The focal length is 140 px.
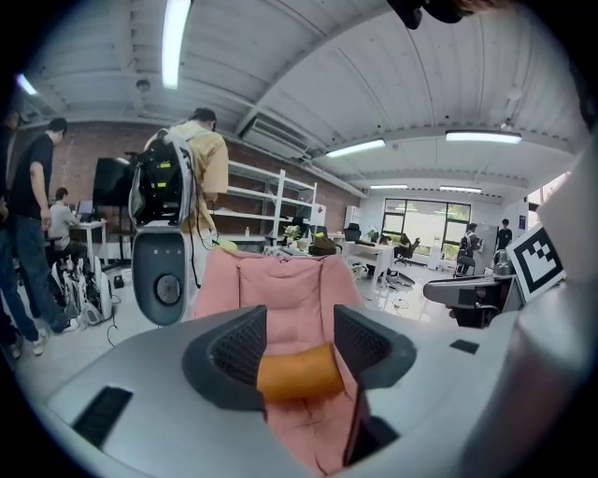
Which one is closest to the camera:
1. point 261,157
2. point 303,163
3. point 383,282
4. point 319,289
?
point 319,289

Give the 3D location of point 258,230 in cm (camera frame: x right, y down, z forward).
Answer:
(-92.8, -13.7, 302.2)

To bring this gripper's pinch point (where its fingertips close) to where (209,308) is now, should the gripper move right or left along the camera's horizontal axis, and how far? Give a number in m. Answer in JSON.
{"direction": "left", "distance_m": 0.293}

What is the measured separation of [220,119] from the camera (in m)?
2.008

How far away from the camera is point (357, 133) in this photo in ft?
7.400

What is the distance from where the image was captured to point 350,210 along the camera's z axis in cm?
522.1

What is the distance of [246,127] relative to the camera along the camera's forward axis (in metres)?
2.178

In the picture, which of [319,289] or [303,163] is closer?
[319,289]

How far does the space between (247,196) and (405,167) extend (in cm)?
412.8

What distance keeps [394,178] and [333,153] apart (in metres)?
2.351

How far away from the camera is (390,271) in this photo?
8.581 feet

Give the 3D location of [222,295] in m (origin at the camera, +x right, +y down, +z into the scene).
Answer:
(-0.264, 0.201, 0.424)

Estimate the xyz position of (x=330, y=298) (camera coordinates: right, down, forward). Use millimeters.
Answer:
(128, 270, 578)

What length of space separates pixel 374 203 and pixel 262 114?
510.3 cm

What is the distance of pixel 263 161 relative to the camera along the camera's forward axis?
292.8 cm

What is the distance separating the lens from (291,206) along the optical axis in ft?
11.820

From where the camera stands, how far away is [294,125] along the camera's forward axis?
7.063 ft

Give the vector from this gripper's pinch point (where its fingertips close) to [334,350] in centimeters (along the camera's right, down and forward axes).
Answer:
(12.2, 38.1, 33.2)

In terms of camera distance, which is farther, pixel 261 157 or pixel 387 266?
pixel 261 157

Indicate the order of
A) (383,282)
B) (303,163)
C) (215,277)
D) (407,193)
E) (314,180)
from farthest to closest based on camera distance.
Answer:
(407,193) → (314,180) → (303,163) → (383,282) → (215,277)

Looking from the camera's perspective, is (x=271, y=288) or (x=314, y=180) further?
(x=314, y=180)

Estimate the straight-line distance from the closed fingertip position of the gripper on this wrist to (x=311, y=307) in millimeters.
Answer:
538

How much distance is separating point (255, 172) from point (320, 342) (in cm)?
263.1

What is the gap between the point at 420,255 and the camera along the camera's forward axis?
4394mm

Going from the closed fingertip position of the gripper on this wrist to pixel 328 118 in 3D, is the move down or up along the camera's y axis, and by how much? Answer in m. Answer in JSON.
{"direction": "up", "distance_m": 2.075}

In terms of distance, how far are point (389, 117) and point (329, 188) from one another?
3.051 meters

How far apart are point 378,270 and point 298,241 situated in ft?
3.879
